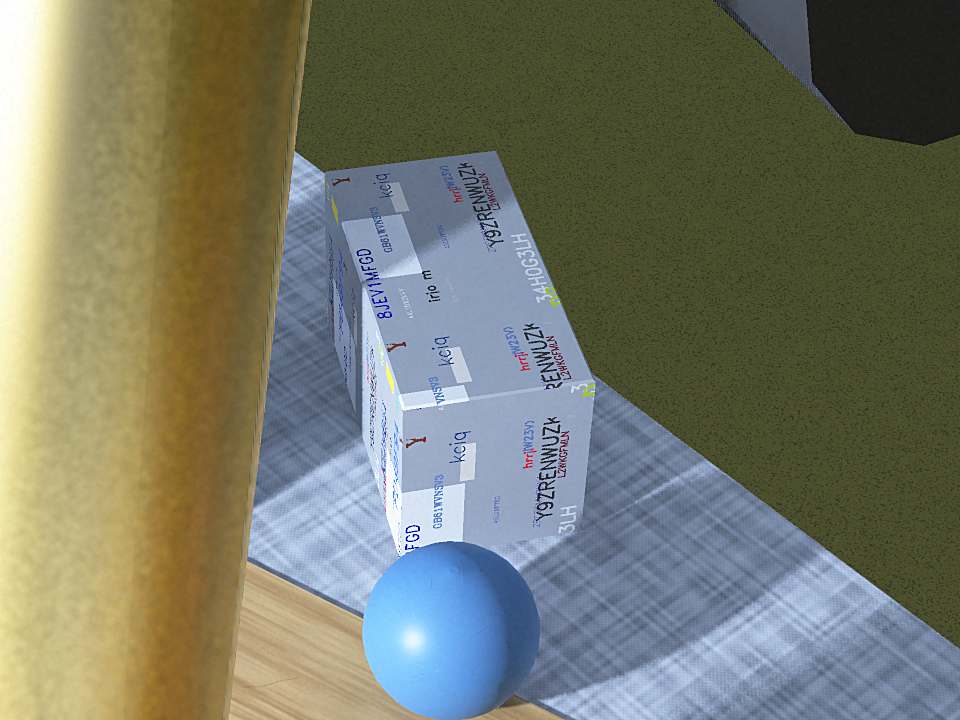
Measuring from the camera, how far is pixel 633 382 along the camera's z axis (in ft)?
5.928

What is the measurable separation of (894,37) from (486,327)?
385mm

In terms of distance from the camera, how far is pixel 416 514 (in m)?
0.727

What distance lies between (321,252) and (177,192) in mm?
538

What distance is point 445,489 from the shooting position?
0.722 metres

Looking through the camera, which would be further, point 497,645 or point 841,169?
point 841,169

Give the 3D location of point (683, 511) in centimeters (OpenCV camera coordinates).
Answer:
(7.3, 5.4, 76.4)

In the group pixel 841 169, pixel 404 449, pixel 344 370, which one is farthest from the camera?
pixel 841 169

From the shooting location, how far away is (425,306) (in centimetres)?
73.0

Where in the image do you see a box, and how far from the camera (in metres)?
(456, 353), 0.712 metres

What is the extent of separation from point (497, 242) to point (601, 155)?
130.1 cm

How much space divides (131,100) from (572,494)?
1.450 feet

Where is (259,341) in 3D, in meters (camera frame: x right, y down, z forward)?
(-0.038, -0.003, 0.366)

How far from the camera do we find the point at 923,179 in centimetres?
203.4

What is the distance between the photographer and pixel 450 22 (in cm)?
220.5

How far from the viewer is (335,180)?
0.780 metres

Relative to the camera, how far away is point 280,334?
82.7 centimetres

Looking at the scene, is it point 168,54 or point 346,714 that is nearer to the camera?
point 168,54
